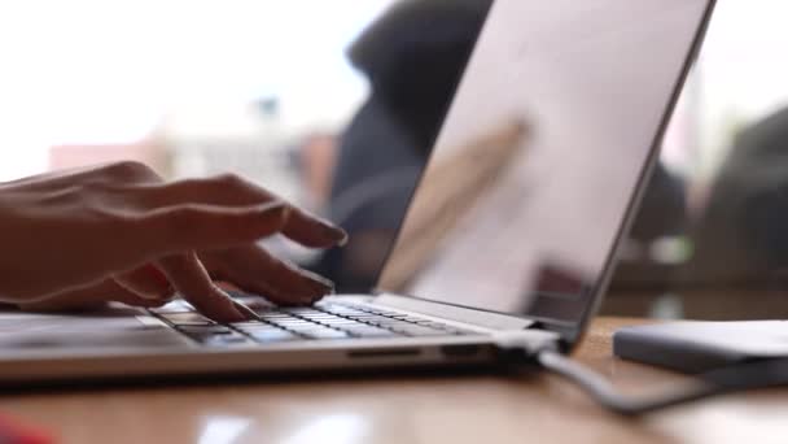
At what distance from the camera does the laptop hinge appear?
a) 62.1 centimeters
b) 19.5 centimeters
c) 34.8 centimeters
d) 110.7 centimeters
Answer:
a
